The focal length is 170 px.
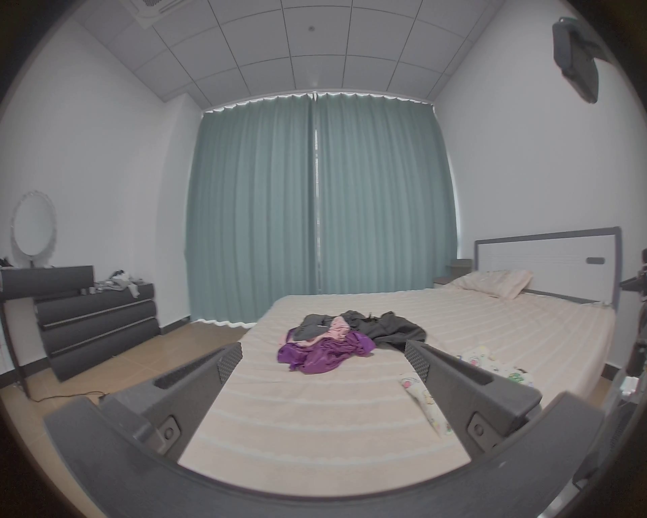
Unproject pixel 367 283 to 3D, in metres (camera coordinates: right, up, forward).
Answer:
(0.461, -0.257, 1.795)

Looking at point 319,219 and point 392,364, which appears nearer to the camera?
point 392,364

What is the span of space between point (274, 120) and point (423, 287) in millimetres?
2662

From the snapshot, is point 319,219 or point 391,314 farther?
point 319,219

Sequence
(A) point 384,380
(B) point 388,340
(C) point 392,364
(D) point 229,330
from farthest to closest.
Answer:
1. (D) point 229,330
2. (B) point 388,340
3. (C) point 392,364
4. (A) point 384,380

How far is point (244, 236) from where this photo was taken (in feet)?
5.86

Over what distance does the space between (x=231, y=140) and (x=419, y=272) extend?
2.76 metres

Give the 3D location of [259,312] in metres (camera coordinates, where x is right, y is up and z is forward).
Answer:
(-0.689, -0.579, 1.798)

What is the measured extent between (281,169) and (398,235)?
4.833 ft

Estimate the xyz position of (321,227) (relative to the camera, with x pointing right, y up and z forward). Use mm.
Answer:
(-16, 328, 1782)

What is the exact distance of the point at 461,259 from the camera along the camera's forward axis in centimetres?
170.7

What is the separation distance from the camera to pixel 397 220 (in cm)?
178.8

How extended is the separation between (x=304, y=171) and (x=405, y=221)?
1224 mm

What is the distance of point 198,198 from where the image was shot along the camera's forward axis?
1769 millimetres

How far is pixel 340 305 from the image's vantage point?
3.834 ft

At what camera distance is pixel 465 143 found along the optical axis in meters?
1.40

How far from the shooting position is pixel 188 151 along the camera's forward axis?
1.65m

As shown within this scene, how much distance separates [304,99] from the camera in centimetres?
175.5

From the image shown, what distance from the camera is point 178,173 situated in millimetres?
1539

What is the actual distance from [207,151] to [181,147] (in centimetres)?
33.0

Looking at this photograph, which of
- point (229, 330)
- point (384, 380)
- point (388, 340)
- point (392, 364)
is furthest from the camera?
point (229, 330)

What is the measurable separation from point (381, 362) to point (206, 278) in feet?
6.61

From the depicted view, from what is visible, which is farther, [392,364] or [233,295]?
[233,295]
